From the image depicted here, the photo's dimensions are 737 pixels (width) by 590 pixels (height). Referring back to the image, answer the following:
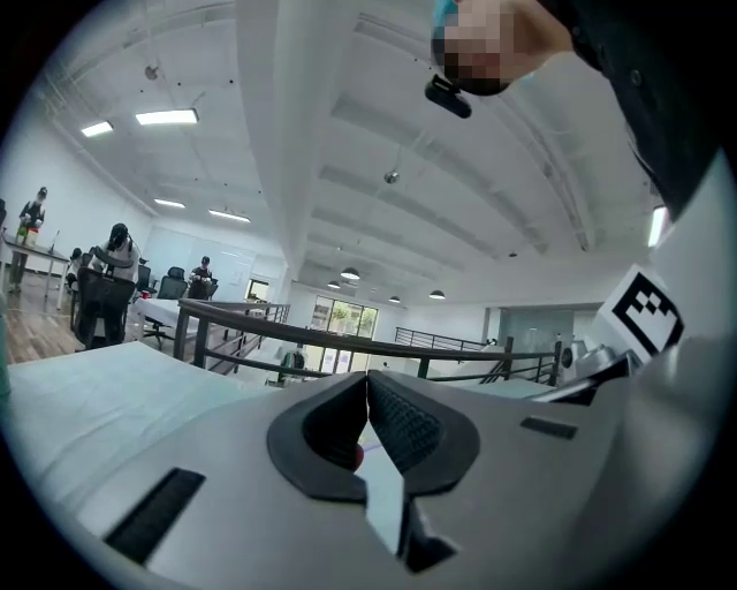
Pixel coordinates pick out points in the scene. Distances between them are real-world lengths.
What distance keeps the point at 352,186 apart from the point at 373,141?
1075 mm

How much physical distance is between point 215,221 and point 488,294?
873.9cm

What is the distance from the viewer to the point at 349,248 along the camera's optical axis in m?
5.913

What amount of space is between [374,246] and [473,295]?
3.741 metres

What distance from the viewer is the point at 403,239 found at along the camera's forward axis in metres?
5.169

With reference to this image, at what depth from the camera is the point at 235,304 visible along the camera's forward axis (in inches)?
58.51

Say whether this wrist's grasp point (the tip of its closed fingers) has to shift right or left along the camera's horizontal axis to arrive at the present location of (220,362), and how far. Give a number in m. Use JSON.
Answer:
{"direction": "left", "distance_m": 1.433}

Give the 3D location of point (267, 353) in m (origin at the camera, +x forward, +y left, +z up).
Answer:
(3.012, 1.938, -1.190)

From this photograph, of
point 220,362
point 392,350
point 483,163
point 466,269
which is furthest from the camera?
point 466,269

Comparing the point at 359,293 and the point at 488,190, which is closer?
the point at 488,190

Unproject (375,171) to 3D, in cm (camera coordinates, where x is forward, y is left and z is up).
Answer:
(283.6, -15.5, 223.6)

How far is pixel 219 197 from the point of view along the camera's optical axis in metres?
3.736

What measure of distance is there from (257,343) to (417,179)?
13.908ft

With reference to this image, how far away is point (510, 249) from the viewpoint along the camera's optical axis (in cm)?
416.9

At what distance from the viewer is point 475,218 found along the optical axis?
11.439 feet

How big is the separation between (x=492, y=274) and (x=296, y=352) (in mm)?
8207

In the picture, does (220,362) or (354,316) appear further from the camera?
(354,316)

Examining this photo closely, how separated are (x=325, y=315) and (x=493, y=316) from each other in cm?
595.5

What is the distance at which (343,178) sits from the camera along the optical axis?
3.074 meters

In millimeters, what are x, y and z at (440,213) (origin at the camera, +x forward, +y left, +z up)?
(3714, -1710, 1841)

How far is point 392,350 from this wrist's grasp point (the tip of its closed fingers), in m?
1.020

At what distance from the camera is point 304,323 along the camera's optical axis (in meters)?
6.127

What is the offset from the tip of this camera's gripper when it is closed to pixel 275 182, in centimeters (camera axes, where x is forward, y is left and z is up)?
(120.4, 83.6, 104.2)

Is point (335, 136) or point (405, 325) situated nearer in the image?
point (335, 136)

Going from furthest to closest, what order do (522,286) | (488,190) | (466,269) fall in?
1. (466,269)
2. (522,286)
3. (488,190)

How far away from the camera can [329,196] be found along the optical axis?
3720 mm

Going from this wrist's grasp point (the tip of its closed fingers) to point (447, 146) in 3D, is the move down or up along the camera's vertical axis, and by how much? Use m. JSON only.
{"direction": "up", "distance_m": 2.140}
